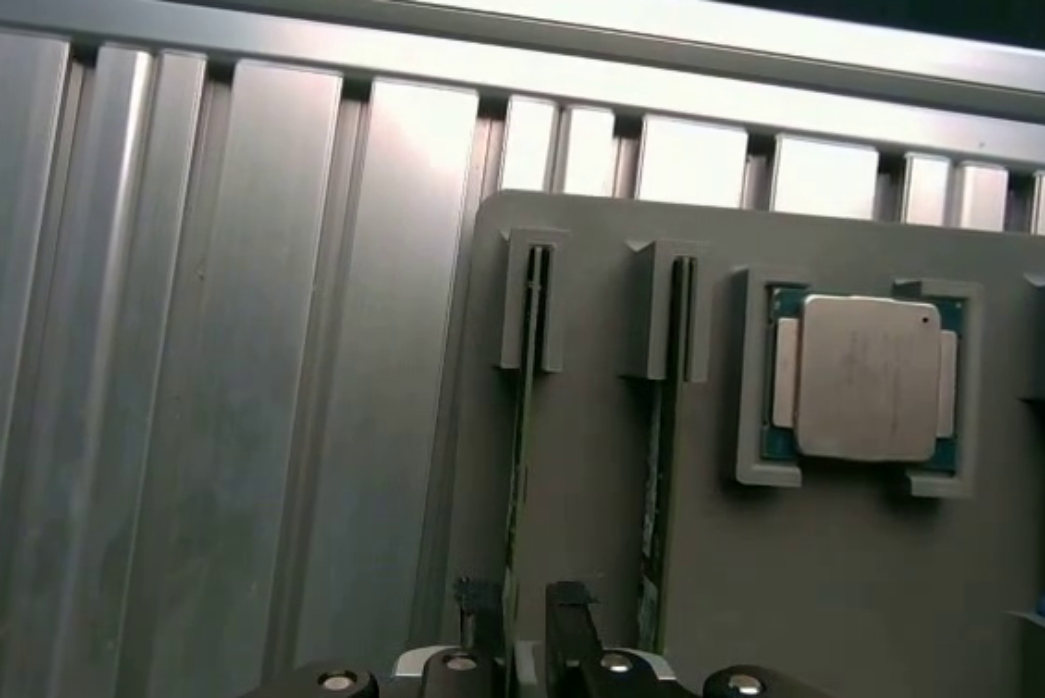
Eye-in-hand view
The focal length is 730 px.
object width the square silver processor chip at pixel <870, 352> - 4 cm
distance from camera to the square silver processor chip at pixel <870, 352> - 19 cm
